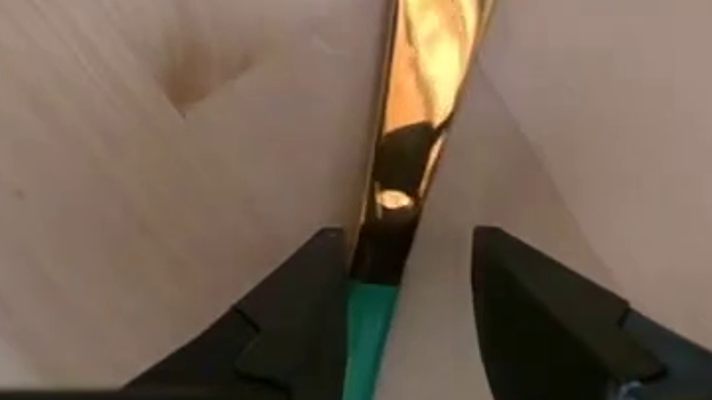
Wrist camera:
Using depth, how far is the knife at [438, 14] from the surface at [588, 213]? 48 mm.
How far is the knife at [438, 14] from me, looking through this camera? 106 mm.
Need depth of the surface at [705, 4] from the camera. 117 mm.
How long would a straight line from the surface at [237, 156] to the surface at [496, 192] be? 47 mm.
Depth of the surface at [204, 14] from the viewer? 105 mm.
Along the viewing direction, how far away is the surface at [66, 12]? 102 mm.
Which is closest to the camera between the surface at [247, 324] and the surface at [237, 156]? The surface at [247, 324].
Give me the range from the camera to the surface at [588, 213]. 123 mm.
